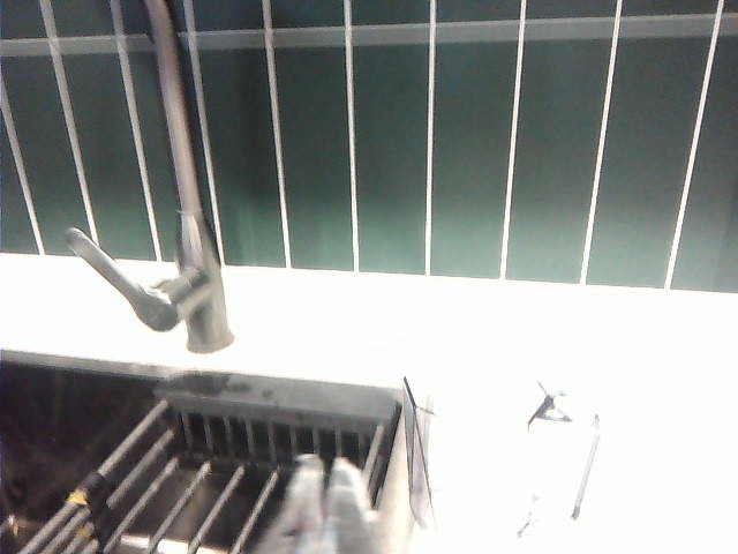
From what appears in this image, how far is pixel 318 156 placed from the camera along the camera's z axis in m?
0.523

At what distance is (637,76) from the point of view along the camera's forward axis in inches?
17.40

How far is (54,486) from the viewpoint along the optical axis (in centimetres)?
55.6

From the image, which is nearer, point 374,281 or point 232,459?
point 232,459

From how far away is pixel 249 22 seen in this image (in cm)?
48.9

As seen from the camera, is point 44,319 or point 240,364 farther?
point 44,319

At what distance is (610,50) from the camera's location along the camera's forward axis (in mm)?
439

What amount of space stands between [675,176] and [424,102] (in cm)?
23.0

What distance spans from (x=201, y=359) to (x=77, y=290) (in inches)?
8.85

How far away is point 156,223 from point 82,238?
14.9cm

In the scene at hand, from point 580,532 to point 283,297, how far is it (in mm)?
368

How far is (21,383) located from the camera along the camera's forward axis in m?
0.514

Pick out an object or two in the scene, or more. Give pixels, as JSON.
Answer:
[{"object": "mug", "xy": [560, 462]}]

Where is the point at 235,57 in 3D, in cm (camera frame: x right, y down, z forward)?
(-13.3, -20.8, 50.3)

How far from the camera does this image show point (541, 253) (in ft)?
1.686

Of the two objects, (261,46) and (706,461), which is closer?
(706,461)

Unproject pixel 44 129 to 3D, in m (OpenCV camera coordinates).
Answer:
(-0.358, -0.157, 0.570)

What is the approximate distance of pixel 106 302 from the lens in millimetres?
620
